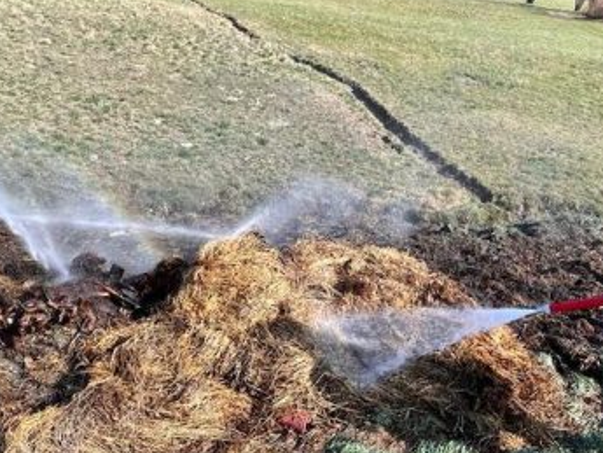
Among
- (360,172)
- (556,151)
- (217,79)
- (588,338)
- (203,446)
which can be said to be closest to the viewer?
(203,446)

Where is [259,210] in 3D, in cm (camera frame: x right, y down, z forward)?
(-61, -22, 838)

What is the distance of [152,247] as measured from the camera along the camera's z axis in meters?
7.07

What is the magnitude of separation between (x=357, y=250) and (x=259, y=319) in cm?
179

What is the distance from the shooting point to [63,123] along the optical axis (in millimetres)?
11206

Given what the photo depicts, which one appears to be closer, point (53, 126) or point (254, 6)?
point (53, 126)

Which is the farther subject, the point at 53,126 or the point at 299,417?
the point at 53,126

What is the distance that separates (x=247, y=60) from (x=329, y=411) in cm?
1511

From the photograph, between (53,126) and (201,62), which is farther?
(201,62)

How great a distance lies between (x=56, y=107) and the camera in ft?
39.5

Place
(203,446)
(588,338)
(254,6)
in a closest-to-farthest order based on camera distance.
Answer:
(203,446), (588,338), (254,6)

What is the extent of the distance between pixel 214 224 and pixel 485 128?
806 cm

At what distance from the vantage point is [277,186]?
363 inches

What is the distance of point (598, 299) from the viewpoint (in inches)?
145

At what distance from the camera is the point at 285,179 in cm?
951

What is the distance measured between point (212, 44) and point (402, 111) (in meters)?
8.01

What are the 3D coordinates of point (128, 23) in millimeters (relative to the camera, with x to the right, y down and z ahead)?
(-6104, -7130, 20749)

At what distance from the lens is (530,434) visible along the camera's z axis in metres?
4.07

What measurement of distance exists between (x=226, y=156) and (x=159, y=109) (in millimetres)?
3164

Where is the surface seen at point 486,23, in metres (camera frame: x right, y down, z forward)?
(11.18, -12.13, 34.59)

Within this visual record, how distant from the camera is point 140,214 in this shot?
8.01 metres

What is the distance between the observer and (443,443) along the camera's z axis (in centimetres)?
390

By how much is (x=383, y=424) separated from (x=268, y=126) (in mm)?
8907
